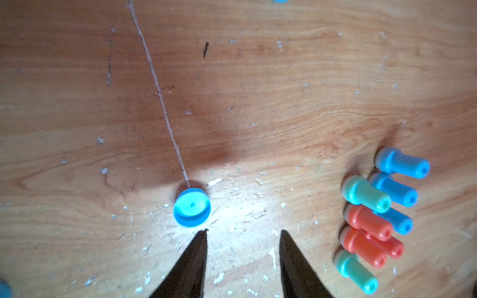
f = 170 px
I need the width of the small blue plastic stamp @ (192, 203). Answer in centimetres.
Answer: 2.6
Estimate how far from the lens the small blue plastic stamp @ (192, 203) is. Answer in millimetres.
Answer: 124
